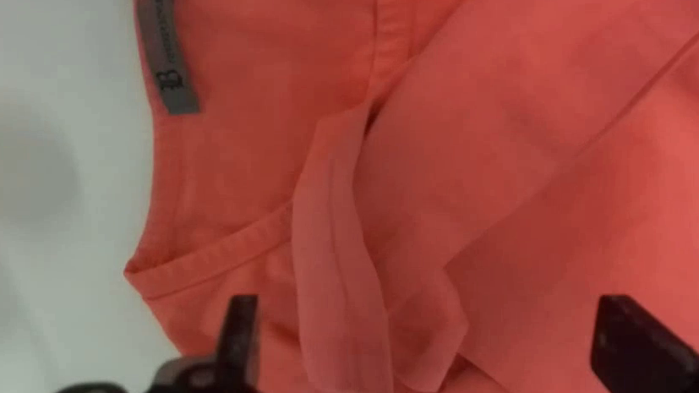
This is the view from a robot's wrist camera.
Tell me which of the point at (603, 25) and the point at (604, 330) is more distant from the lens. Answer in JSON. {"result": "point at (603, 25)"}
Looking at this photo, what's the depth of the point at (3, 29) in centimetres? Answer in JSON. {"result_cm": 23.8}
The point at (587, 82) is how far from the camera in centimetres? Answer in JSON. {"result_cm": 18.1}
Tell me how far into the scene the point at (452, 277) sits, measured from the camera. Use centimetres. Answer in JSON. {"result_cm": 23.4}
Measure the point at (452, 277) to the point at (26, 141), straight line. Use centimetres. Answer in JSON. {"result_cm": 18.4}
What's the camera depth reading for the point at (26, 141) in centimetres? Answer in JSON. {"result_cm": 25.5}
